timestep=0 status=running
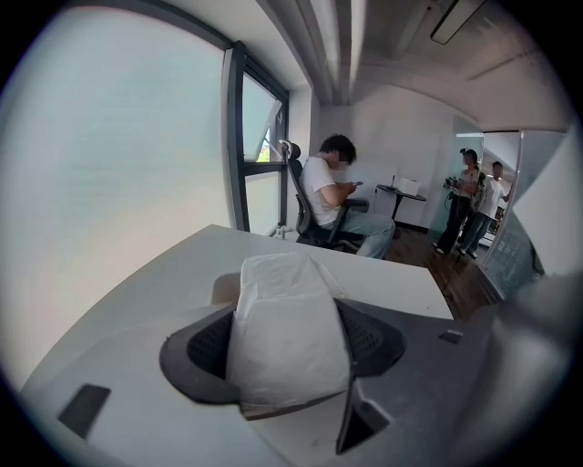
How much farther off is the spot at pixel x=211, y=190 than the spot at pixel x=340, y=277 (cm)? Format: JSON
{"answer_cm": 49.8}
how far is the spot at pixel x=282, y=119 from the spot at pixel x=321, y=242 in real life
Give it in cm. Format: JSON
{"answer_cm": 140.5}
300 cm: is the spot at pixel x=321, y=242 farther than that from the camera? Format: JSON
{"answer": false}
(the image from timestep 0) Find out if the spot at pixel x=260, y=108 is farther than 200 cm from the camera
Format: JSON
{"answer": false}
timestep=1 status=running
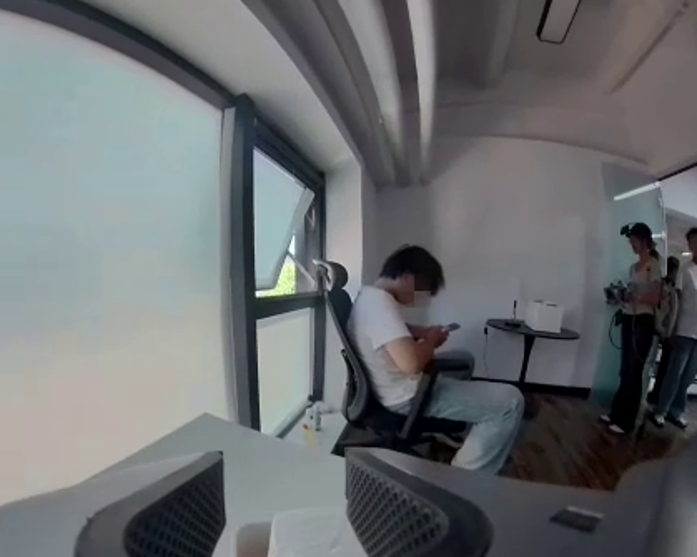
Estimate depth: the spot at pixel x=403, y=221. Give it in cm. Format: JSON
{"answer_cm": 255.6}
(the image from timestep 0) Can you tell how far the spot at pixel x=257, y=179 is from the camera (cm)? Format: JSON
{"answer_cm": 118.9}
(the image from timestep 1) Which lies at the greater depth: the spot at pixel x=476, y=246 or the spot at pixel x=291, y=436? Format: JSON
{"answer": "spot at pixel x=476, y=246"}
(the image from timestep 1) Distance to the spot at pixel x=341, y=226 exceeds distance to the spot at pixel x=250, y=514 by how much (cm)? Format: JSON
{"answer_cm": 155.8}
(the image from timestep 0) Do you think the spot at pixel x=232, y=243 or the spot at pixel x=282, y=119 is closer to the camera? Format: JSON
{"answer": "spot at pixel x=232, y=243"}
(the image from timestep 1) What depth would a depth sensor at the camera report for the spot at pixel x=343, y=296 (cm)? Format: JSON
{"answer_cm": 119.4}
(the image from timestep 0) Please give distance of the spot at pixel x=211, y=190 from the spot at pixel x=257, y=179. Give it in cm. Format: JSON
{"answer_cm": 55.2}
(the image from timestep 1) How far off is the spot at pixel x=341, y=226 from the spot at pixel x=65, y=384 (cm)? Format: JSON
{"answer_cm": 165.0}
